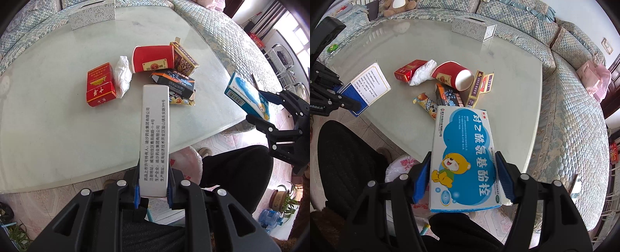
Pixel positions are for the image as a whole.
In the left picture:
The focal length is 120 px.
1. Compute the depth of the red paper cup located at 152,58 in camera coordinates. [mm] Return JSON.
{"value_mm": 205}
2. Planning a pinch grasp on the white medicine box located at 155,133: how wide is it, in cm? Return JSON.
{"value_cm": 1.9}
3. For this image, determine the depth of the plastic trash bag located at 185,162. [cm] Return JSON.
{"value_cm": 56.3}
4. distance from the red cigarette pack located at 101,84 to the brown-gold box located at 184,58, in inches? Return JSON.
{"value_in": 7.1}
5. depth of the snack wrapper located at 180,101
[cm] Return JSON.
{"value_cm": 23.6}
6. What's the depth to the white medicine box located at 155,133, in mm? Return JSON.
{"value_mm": 80}
